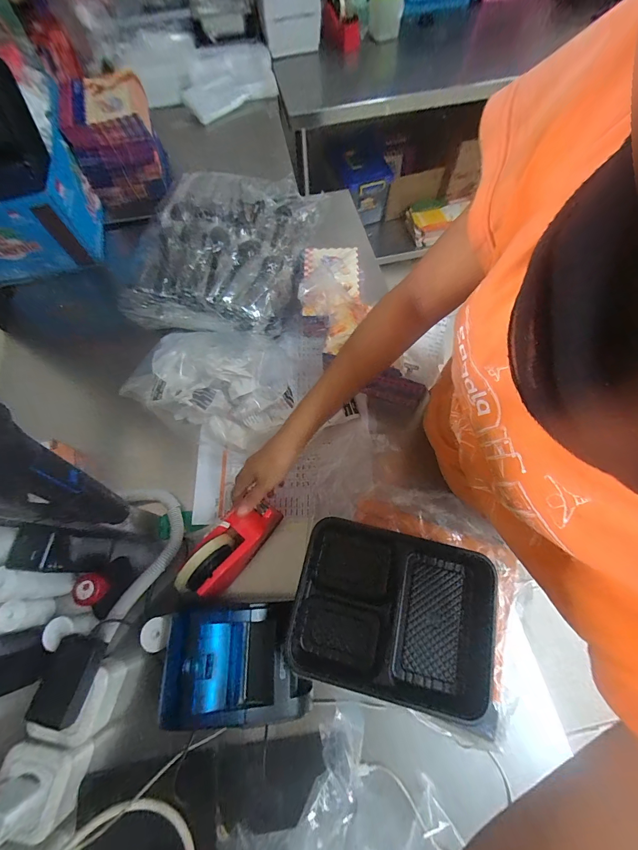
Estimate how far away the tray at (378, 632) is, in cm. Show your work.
Endpoints: (294, 596), (494, 646)
Physical size ≈ 24.5 cm
Size in pixels = √((494 - 294)² + (646 - 596)²) = 206 px
Focal length ≈ 340 px
Distance = focal length · physical size / size in pixels = 340 · 24.5 / 206 = 40.4 cm
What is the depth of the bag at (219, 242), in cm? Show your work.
Endpoints: (122, 310), (317, 198)
Physical size ≈ 43.7 cm
Size in pixels = √((317 - 122)² + (310 - 198)²) = 225 px
Distance = focal length · physical size / size in pixels = 340 · 43.7 / 225 = 66.0 cm
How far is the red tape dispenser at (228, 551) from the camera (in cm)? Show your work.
Endpoints: (264, 505), (192, 593)
Physical size ≈ 16.4 cm
Size in pixels = √((264 - 192)² + (593 - 505)²) = 114 px
Distance = focal length · physical size / size in pixels = 340 · 16.4 / 114 = 48.9 cm
